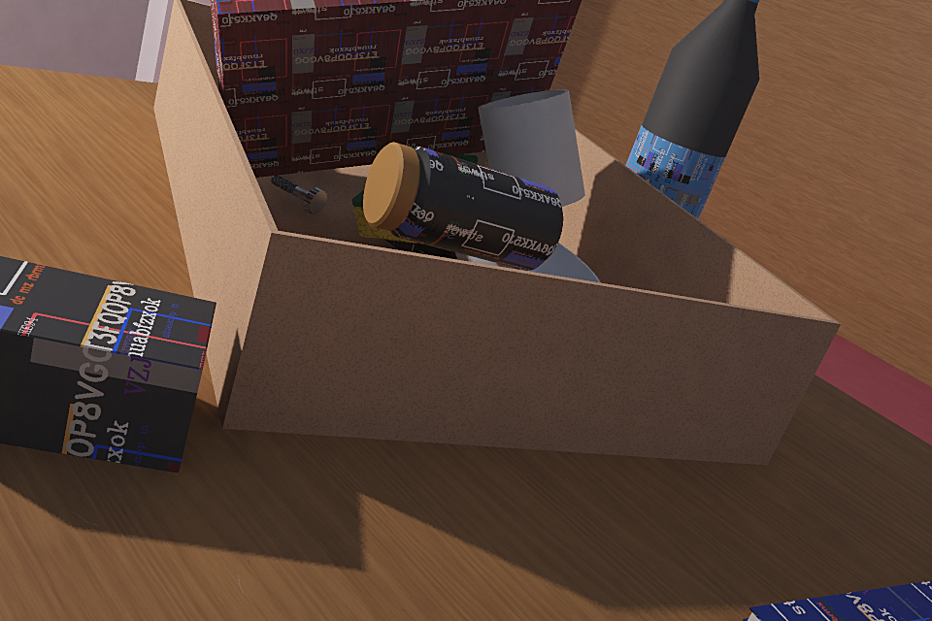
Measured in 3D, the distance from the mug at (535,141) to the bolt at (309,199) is 22.8 cm.
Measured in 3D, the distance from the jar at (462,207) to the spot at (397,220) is 4.3 cm.
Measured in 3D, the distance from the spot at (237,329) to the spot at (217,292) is 7.0 cm.
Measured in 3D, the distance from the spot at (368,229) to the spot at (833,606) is 43.1 cm.
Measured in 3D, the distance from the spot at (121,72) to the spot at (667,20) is 205.3 cm.
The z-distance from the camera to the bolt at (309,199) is 85.2 cm.
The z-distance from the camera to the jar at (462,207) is 60.3 cm.
